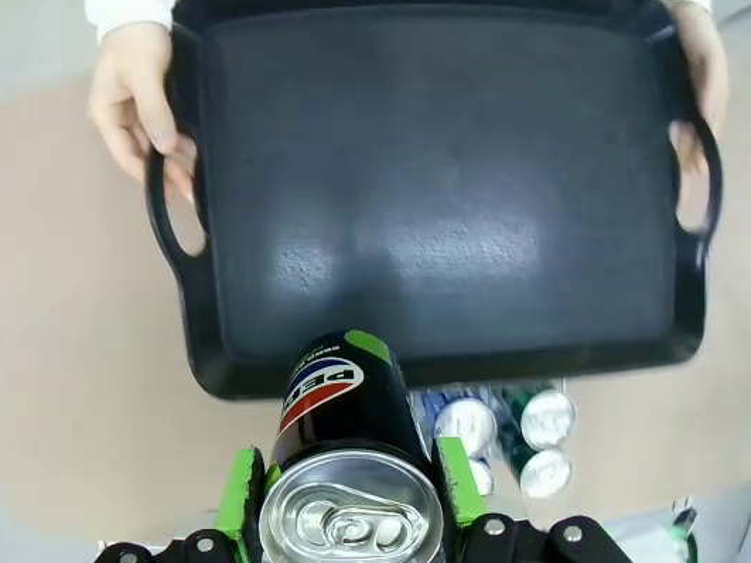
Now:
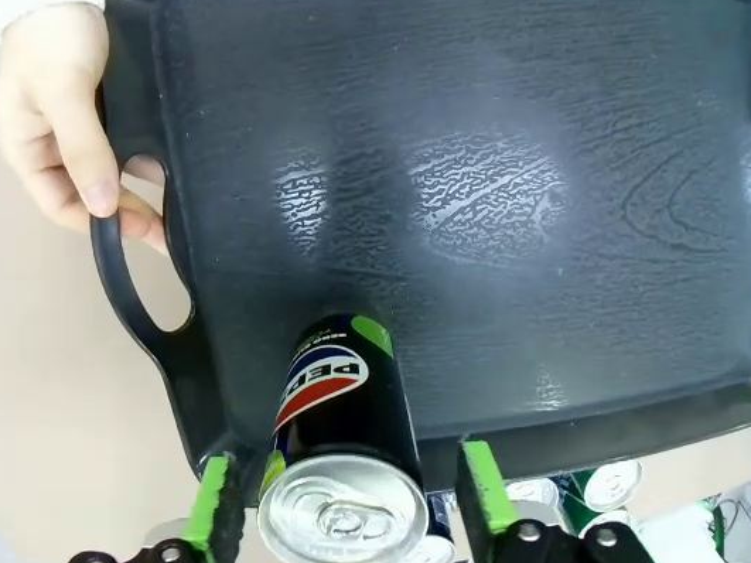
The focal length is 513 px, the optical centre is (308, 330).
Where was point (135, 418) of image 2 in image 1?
[142, 373]
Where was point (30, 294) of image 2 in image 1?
[71, 258]
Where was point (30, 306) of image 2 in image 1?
[69, 268]
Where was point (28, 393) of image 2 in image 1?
[53, 347]
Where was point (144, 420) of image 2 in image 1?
[151, 376]
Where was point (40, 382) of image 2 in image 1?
[65, 337]
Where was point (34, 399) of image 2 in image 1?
[57, 353]
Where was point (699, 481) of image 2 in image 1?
[658, 482]
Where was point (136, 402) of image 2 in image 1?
[146, 358]
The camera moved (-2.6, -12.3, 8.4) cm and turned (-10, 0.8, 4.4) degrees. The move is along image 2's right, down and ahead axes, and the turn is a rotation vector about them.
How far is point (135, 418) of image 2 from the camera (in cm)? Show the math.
Same point in image 1: (142, 373)
Lens distortion: too large to triangulate
Depth by eye ≈ 48.7 cm
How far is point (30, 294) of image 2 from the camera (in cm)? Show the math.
Same point in image 1: (71, 258)
Lens distortion: too large to triangulate
Depth by eye ≈ 44.5 cm
